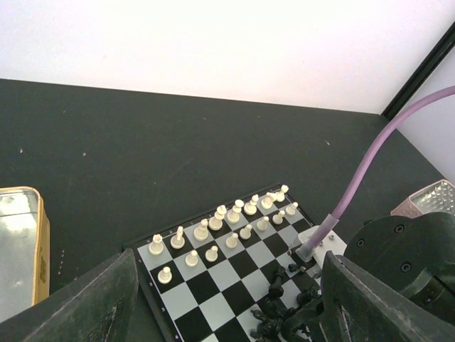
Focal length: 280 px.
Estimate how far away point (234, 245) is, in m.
0.377
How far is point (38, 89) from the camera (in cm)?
51.7
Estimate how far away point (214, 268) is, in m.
0.352
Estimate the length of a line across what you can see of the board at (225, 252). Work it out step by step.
Actual span ≈ 16.4 cm
Edge pixels: (208, 210), (255, 327)
Apparent span = √((255 - 208)² + (327 - 210)²) = 126 px
